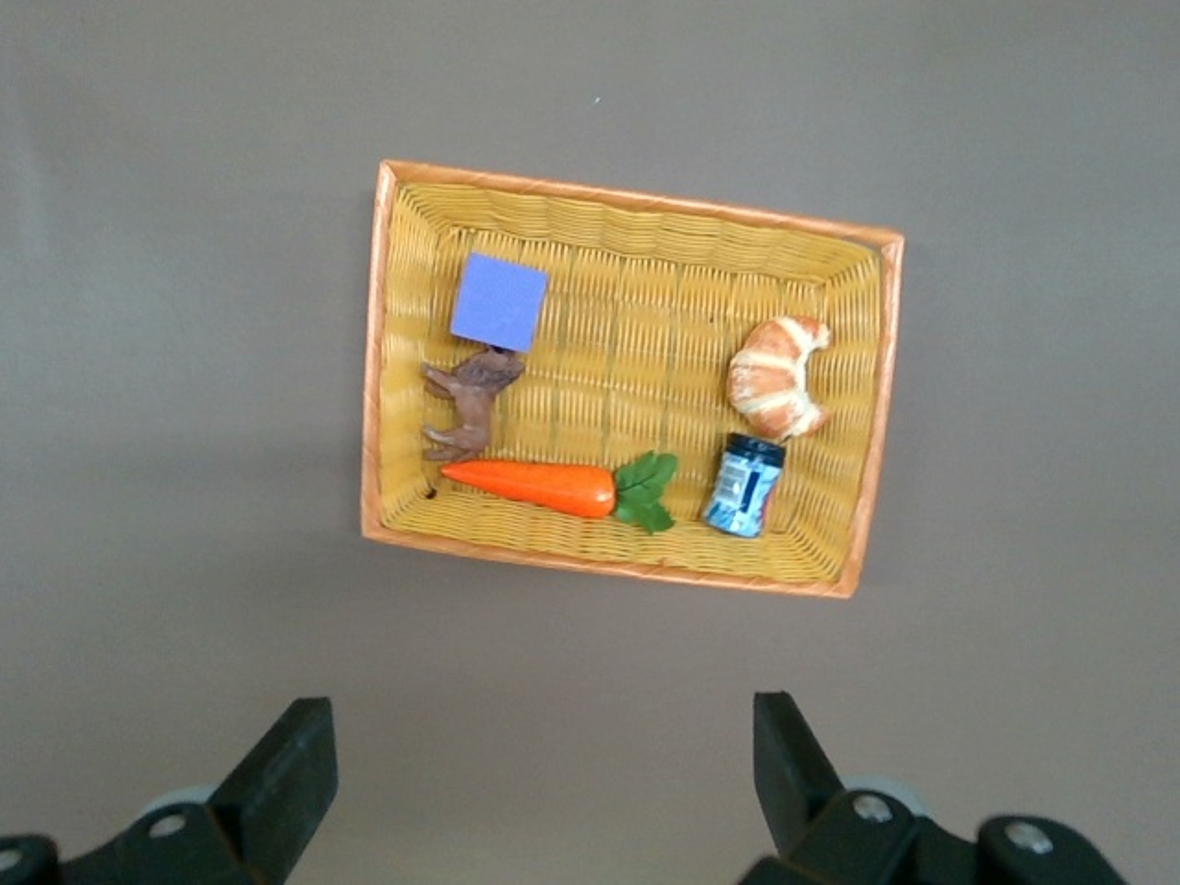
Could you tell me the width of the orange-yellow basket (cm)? approximately 39.8 cm
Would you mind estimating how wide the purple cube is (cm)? approximately 5.9 cm
